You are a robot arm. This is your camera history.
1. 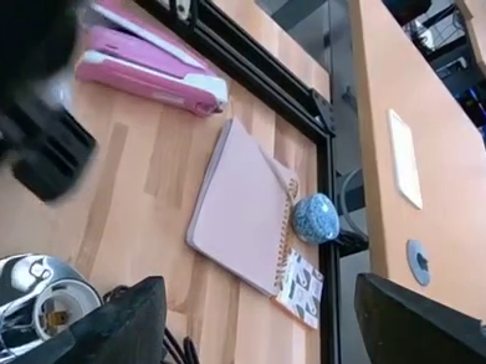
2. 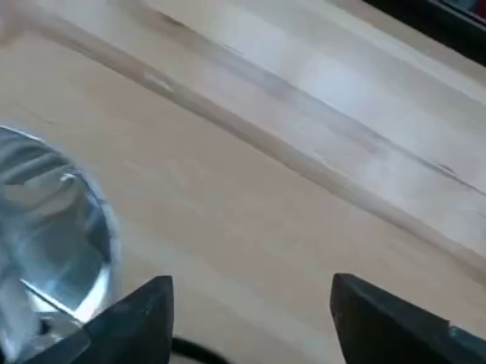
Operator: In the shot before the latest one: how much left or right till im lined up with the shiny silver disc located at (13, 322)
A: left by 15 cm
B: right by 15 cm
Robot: A
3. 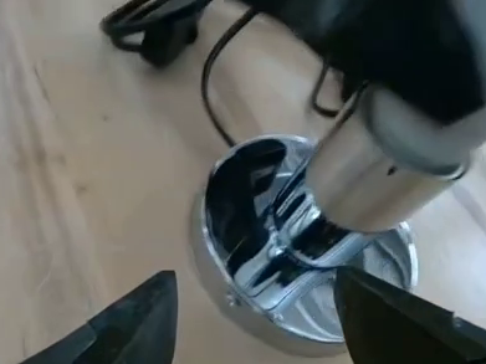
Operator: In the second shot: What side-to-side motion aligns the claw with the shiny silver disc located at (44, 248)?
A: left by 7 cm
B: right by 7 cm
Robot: A
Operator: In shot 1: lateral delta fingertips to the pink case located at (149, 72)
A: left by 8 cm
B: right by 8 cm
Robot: A
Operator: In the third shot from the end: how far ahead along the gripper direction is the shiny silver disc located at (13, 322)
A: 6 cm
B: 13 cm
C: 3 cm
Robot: B
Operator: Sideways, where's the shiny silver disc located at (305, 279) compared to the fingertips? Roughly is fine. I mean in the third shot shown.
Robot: Right by 2 cm.
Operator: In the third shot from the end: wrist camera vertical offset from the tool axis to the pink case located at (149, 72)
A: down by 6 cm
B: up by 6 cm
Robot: B
